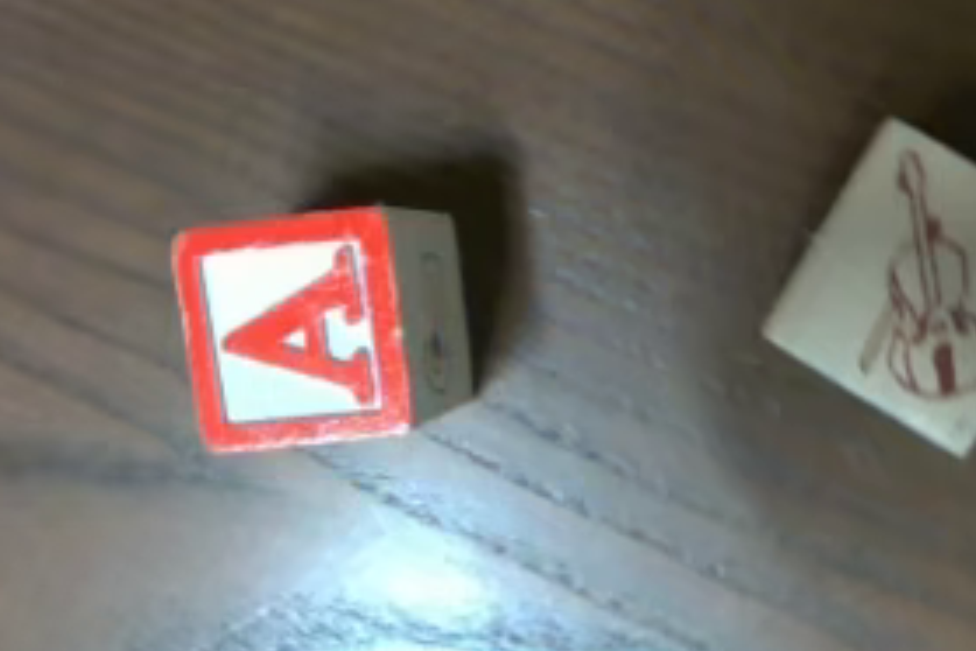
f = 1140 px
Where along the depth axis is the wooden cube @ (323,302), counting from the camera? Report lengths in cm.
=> 14.6 centimeters
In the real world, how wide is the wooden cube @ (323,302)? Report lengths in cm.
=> 3.8 centimeters
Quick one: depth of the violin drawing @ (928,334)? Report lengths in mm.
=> 138 millimeters
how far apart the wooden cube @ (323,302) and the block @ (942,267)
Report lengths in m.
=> 0.078 meters
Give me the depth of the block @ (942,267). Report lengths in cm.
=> 13.6 centimeters
